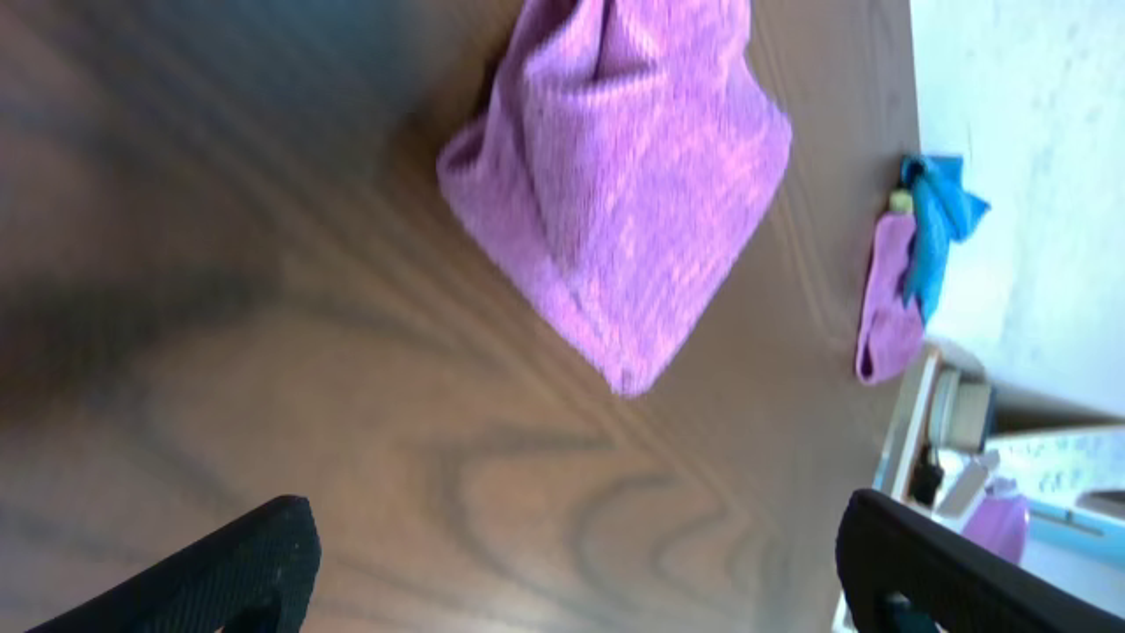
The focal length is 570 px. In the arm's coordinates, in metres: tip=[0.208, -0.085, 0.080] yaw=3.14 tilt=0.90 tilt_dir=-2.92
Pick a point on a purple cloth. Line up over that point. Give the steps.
Purple cloth: at (610, 174)
Spot straight below the gripper: (292, 380)
Gap right in the picture: about 0.077 m
Gap up in the picture: about 0.053 m
Picture right, in the arm's axes = (cos(yaw), sin(yaw)) = (cos(3.14), sin(3.14)) = (-1.000, 0.002)
Picture up, in the arm's axes = (-sin(yaw), cos(yaw)) = (-0.002, -1.000)
Move = gap right * picture right + gap up * picture up = 0.077 * (-1.000, 0.002) + 0.053 * (-0.002, -1.000) = (-0.077, -0.053) m
Goal = tip + move = (0.208, -0.085) + (-0.077, -0.053) = (0.131, -0.138) m
Distance to move = sqrt((-0.077)^2 + (-0.053)^2) = 0.093 m
Lined up before the move (within 0.02 m)? 0.093 >= 0.02, so no
